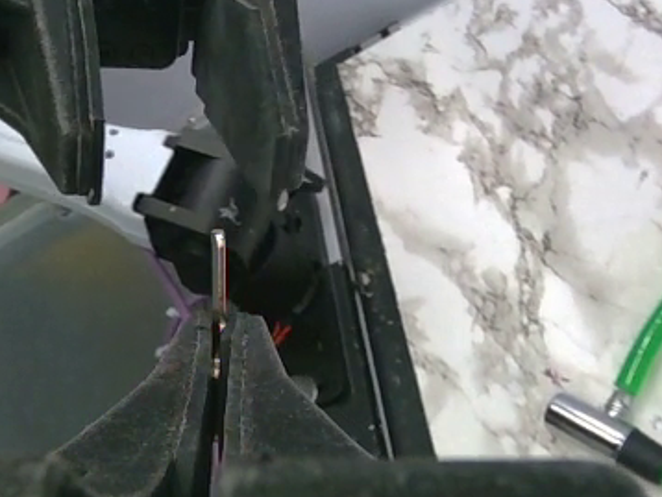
Is it the case that point (505, 71) lies farther from the camera than point (76, 496)?
=> Yes
Tell which is farther away: point (531, 41) or point (176, 174). Reply in plain English.
=> That's point (531, 41).
distance from point (442, 346) to point (594, 451)? Reply in plain English.
=> approx 0.108 m
Let me know the depth of point (644, 307). Reply in plain English.
=> That's 0.405 m.
